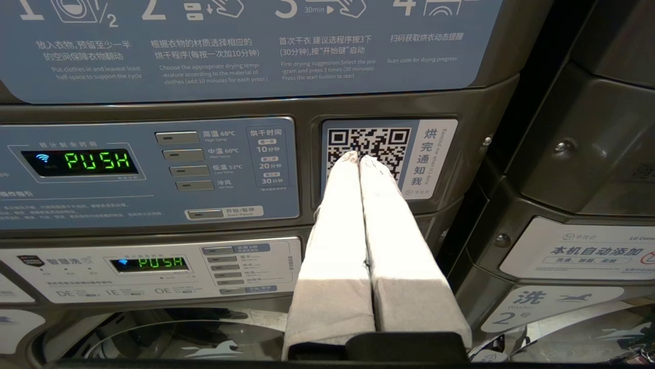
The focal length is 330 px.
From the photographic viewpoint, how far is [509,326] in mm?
519

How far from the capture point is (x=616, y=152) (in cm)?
27.2

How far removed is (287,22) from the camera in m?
0.18

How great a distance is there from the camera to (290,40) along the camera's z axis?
7.45 inches

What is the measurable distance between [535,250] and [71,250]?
0.47 m

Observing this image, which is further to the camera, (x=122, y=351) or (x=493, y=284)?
(x=122, y=351)

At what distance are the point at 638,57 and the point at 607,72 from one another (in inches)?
0.69

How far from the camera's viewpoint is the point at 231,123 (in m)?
0.22

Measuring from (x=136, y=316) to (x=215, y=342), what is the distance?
0.14 meters

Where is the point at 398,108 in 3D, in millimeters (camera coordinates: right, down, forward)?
(48, -55, 232)

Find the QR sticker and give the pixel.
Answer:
[368,141]

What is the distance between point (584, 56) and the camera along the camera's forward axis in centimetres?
25.3

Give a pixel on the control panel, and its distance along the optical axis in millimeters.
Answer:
(149, 169), 244 millimeters

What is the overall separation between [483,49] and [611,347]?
2.429 feet

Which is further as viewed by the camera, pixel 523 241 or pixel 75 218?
pixel 523 241

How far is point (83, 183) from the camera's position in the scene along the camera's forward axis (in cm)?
24.8

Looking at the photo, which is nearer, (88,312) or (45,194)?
(45,194)

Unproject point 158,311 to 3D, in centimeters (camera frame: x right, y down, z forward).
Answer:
(-22.6, 16.3, 44.1)

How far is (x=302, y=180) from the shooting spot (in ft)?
0.88
